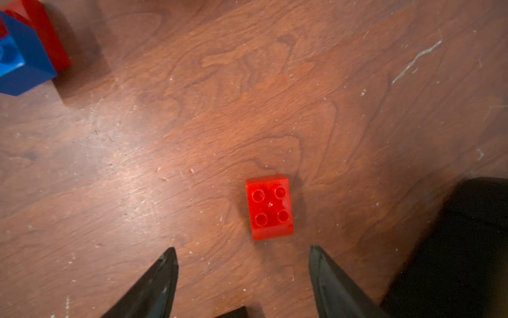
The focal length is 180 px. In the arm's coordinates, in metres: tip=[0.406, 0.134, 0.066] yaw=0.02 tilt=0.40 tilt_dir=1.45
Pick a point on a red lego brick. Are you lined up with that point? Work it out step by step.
Red lego brick: pixel (268, 198)
Spot straight below the gripper: (242, 215)
Offset right in the image: about 0.019 m
Offset up in the image: about 0.020 m
Image right, in the arm's axes = (cos(yaw), sin(yaw)) = (cos(0.02), sin(0.02)) = (1.000, 0.020)
Image up, in the arm's axes = (-sin(yaw), cos(yaw)) = (-0.020, 1.000)
Move = offset right * image right + offset up * image up = 0.019 * (1.000, 0.020) + 0.020 * (-0.020, 1.000) = (0.019, 0.020) m
Target = tip + move = (0.406, 0.134) + (0.019, 0.020) = (0.425, 0.154) m
Distance to move = sqrt(0.019^2 + 0.020^2) = 0.028 m
Lined up (within 0.02 m)? 0.028 >= 0.02, so no
